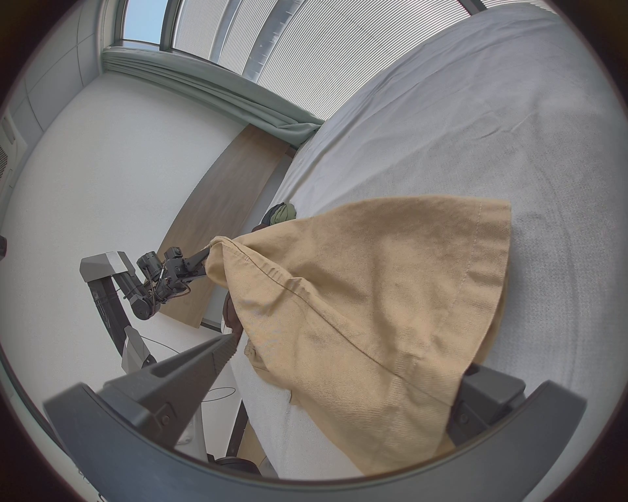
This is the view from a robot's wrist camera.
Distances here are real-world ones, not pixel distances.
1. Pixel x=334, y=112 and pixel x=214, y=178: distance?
Straight line: 35.5 in.
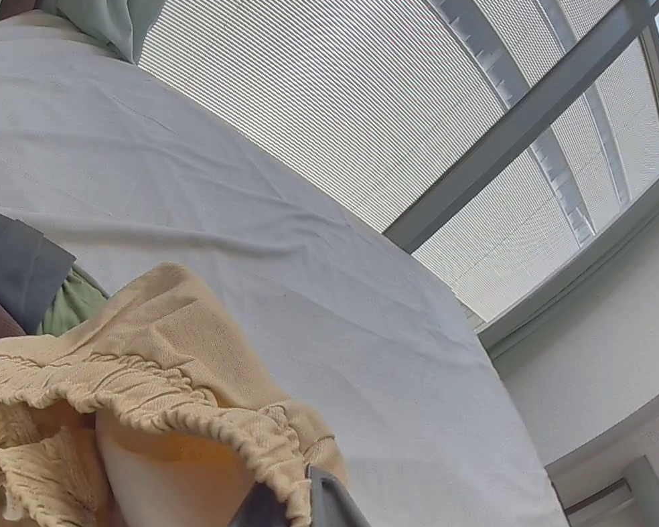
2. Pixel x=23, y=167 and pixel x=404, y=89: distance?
Straight line: 47.5 in.
